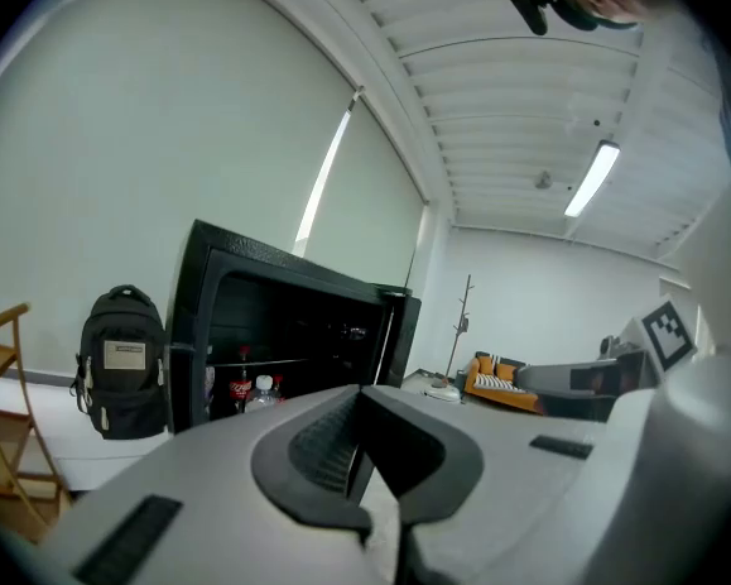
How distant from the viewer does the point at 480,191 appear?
2396 millimetres

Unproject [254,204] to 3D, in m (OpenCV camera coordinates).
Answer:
(-0.520, -0.419, 0.774)

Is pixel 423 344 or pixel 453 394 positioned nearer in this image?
pixel 453 394

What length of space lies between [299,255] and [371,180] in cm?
93.5

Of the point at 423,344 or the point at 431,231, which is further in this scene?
the point at 423,344

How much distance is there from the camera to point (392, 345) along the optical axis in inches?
15.90

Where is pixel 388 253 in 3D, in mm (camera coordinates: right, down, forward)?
(236, -407, 1944)

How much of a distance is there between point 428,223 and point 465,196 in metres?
0.880

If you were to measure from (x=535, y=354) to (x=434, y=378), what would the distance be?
5.698 feet

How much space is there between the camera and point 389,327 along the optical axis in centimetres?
41.1

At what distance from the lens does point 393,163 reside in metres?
1.683

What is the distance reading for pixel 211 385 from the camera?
1.148 feet

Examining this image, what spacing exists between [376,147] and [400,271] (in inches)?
54.32

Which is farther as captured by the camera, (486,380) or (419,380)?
(419,380)

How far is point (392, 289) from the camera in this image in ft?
1.326

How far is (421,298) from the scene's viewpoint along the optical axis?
244.7 centimetres

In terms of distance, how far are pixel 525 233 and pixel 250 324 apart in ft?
13.159

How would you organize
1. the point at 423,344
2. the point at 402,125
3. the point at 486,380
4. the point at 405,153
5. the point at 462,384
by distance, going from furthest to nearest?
the point at 423,344
the point at 462,384
the point at 486,380
the point at 405,153
the point at 402,125

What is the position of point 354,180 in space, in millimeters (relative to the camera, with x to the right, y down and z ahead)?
(-81, -829, 1284)

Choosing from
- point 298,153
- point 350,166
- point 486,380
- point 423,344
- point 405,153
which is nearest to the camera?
point 298,153

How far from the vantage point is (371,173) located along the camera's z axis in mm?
1435

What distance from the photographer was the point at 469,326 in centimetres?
299.3

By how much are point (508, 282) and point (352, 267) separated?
2823 millimetres
